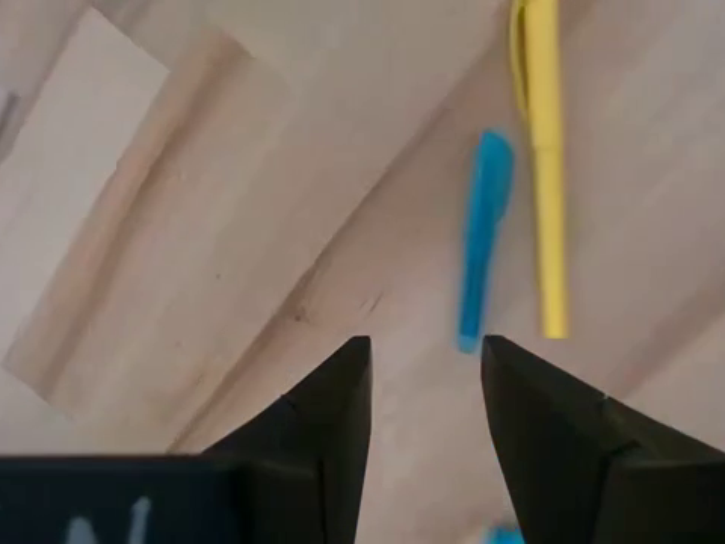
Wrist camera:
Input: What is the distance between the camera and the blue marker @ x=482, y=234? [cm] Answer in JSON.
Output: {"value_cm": 20.1}
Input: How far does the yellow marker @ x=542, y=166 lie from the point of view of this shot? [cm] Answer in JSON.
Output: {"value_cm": 18.5}
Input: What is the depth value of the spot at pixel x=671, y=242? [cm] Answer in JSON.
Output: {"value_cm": 19.1}
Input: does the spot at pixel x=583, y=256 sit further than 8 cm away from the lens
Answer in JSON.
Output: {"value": true}
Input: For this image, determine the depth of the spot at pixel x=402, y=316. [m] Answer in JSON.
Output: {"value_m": 0.217}
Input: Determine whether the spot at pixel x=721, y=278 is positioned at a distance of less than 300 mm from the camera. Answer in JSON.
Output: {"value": true}
